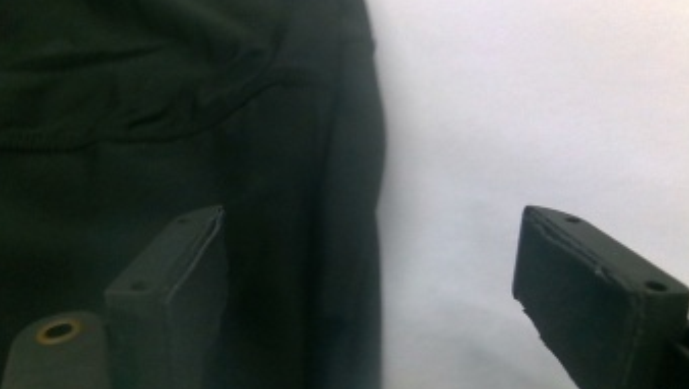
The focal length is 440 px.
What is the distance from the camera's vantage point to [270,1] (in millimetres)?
198

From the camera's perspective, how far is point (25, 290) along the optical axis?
0.458 feet

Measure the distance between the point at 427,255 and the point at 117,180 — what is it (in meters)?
0.112

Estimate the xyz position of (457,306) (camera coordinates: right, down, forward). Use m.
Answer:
(0.033, 0.032, 0.128)

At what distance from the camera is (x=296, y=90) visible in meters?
0.169

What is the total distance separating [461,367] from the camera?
118mm

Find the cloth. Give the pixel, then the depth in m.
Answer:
[107, 115], 0.172 m

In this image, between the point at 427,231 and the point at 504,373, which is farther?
the point at 427,231

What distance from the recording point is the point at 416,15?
0.673 ft

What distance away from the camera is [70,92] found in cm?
17.9

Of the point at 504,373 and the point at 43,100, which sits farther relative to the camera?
the point at 43,100

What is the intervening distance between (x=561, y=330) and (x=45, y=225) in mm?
161

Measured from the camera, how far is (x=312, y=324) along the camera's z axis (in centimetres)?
12.1

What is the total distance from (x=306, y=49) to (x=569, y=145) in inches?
4.18

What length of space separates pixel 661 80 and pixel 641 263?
140 mm

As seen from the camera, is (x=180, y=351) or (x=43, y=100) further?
(x=43, y=100)

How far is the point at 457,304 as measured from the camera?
0.128 meters

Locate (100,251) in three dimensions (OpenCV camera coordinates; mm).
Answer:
(-81, 19, 144)
